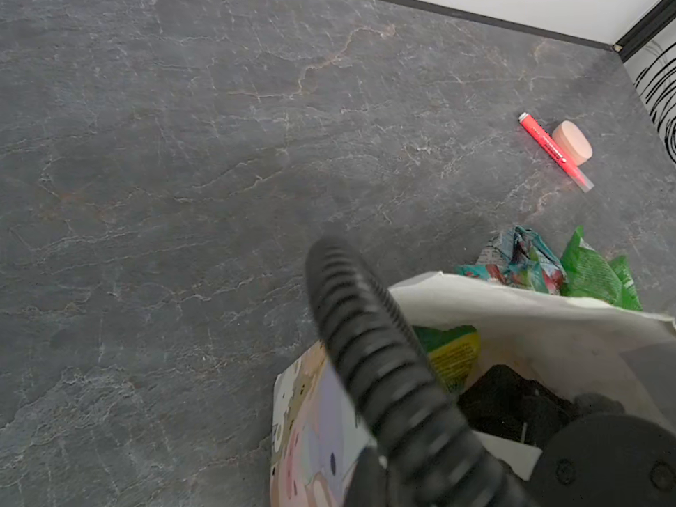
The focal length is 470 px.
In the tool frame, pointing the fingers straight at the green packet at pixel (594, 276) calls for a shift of 21 centimetres right and 20 centimetres down.
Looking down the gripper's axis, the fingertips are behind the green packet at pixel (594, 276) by 33 centimetres.
